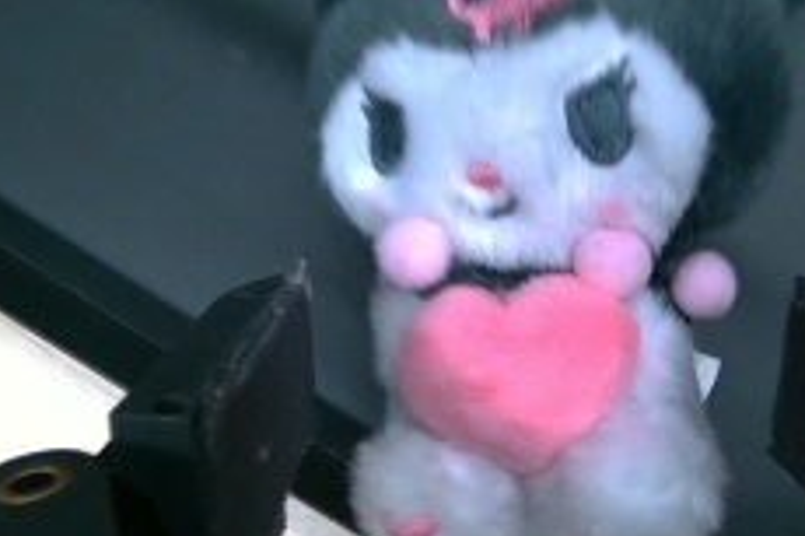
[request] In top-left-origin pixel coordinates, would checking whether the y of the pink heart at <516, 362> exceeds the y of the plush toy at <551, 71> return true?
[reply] yes
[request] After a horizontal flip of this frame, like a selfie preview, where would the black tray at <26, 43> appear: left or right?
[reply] right
